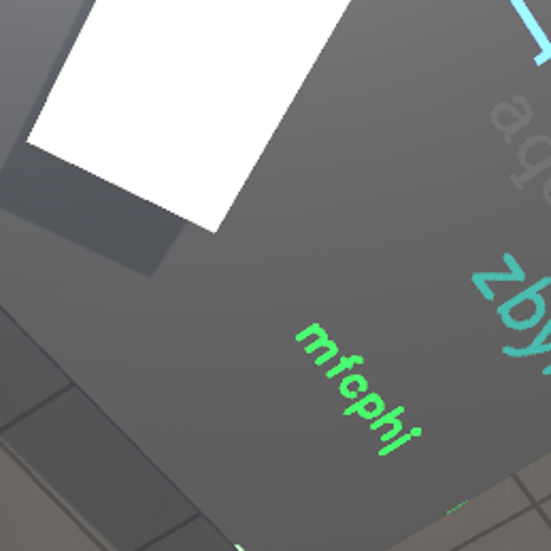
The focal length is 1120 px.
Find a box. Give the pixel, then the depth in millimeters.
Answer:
[424,162], 128 millimeters

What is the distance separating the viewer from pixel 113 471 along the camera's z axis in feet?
0.647

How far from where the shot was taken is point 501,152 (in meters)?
0.128

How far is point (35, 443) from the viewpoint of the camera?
0.194 metres

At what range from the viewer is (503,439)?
14.5 centimetres

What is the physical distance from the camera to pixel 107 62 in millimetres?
105
